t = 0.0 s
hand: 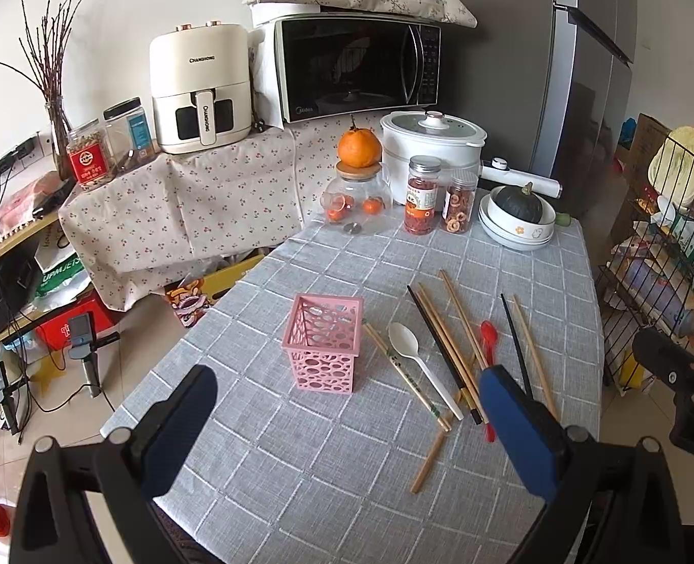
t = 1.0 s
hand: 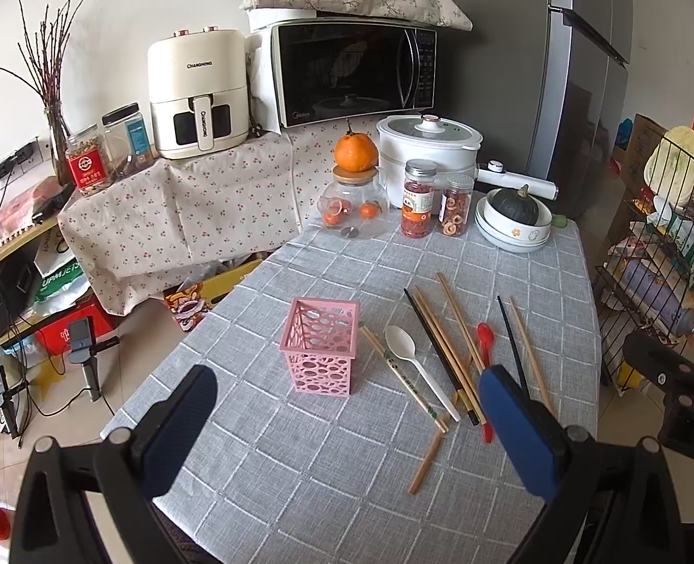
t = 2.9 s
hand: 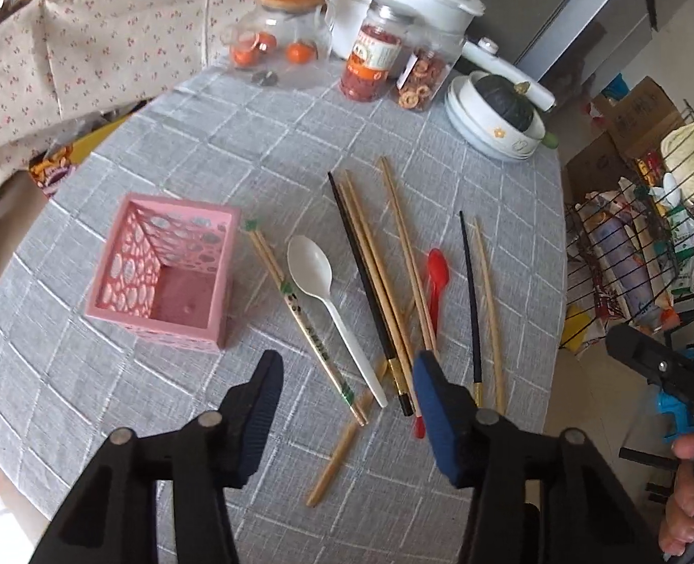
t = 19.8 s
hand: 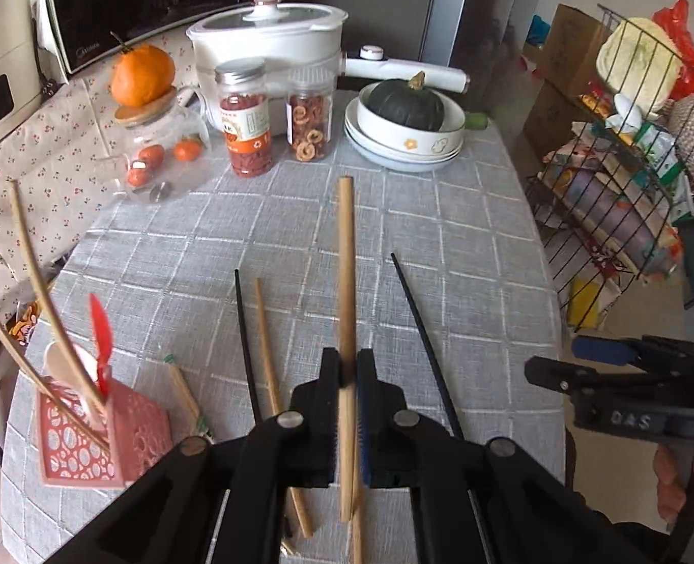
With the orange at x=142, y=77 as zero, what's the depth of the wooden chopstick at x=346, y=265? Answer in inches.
about -3.9 inches

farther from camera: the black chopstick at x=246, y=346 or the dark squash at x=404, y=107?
the dark squash

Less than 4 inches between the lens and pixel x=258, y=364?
nope

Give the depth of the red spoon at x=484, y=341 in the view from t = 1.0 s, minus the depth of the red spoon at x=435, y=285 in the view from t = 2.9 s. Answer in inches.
4.4 inches

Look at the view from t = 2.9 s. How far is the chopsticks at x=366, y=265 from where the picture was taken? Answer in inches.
about 11.3 inches

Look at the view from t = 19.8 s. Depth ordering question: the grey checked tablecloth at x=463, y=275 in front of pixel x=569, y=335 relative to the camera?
yep

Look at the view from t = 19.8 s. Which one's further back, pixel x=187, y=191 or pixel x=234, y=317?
pixel x=187, y=191

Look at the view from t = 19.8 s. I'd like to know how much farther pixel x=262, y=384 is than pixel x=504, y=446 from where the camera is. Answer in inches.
about 7.2 inches

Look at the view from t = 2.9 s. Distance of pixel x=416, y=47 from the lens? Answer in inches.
about 12.5 inches

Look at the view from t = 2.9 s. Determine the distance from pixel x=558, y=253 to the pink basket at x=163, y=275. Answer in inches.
about 19.7 inches

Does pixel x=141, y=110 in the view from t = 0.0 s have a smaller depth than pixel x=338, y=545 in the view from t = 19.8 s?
nope

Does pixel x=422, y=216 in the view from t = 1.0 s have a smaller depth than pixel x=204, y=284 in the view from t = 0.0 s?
yep

